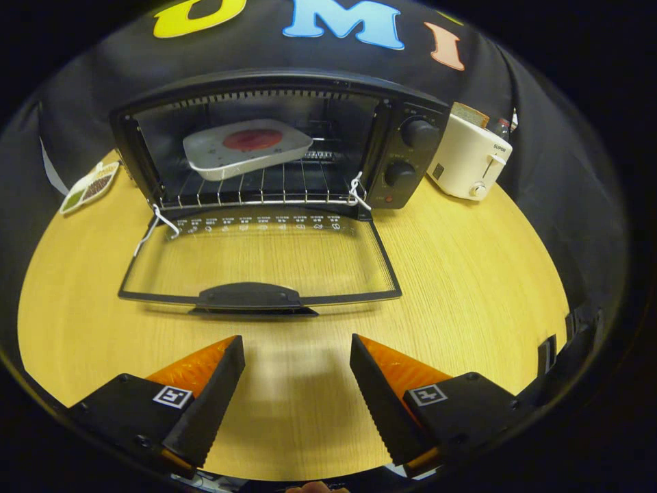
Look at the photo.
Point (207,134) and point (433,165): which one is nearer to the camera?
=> point (207,134)
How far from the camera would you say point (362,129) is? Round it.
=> 0.20 meters
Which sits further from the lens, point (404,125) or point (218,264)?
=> point (218,264)
